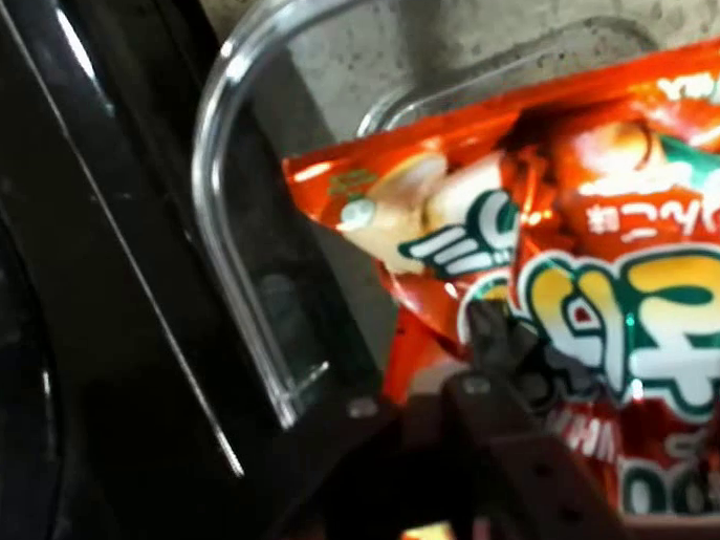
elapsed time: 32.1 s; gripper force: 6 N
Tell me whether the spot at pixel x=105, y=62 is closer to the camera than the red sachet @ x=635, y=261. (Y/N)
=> N.
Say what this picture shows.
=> A close-up from your wrist camera shows a red packet with Japanese lettering by your dark gripper, with a clear container behind it.
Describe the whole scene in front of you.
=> A shiny red snack packet with Japanese writing, upside down in the view, is at the dark gripper at the bottom of the picture. Behind it is a clear container with rounded edges on a speckled grey surface. The left side is filled by something black and glossy.
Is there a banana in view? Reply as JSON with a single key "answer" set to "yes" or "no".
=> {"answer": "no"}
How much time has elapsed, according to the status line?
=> 32.1 s
